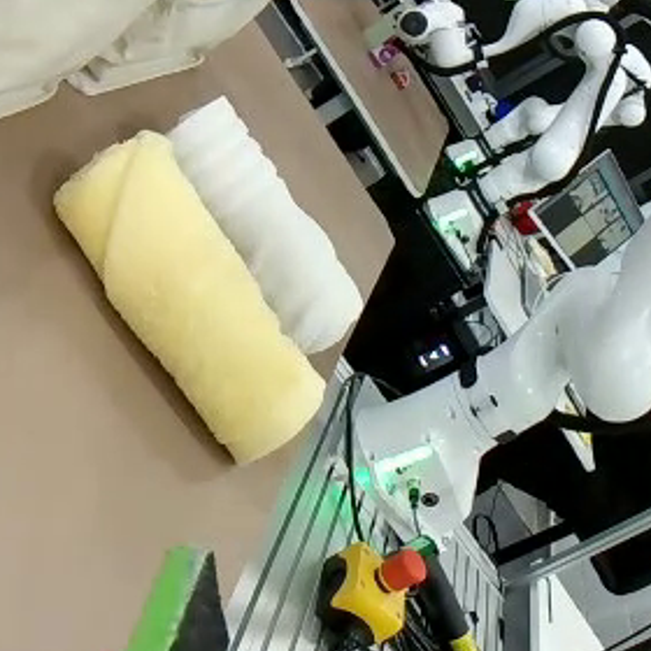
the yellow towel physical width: 0.079 meters
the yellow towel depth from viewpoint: 0.488 meters
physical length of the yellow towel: 0.212 meters
